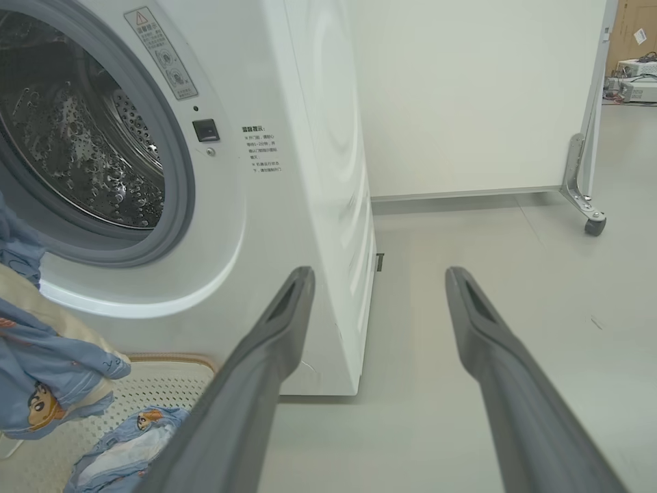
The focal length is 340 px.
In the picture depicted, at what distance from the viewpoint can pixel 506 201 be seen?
3.489ft

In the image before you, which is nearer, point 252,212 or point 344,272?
point 252,212

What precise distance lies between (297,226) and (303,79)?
0.487 feet

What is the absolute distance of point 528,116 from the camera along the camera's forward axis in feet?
2.84

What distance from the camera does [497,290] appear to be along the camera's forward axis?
73.1 cm

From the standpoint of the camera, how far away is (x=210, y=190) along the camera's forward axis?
388 millimetres

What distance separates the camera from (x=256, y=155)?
0.33 m

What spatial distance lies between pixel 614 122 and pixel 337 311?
6.416 feet

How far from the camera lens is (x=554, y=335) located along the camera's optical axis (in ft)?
1.99

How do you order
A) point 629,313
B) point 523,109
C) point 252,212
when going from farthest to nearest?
point 523,109
point 629,313
point 252,212

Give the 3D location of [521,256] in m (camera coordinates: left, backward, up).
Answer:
(-0.501, -0.821, -0.027)

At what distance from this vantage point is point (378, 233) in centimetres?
101.6

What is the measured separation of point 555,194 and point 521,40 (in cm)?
53.3

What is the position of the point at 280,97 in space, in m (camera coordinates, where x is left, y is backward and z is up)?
(0.042, -0.298, 0.131)

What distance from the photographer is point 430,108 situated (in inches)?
35.03

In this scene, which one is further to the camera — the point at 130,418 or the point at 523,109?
the point at 523,109

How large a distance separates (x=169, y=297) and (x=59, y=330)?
17.0 centimetres

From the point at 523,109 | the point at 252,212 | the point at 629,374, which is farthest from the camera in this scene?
the point at 523,109

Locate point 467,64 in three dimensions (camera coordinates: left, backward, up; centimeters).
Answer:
(-35.6, -81.5, 47.0)

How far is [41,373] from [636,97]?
277.3cm

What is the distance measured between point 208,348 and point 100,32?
0.41 meters

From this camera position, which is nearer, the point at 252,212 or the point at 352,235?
the point at 252,212

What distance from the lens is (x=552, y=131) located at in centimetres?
87.7
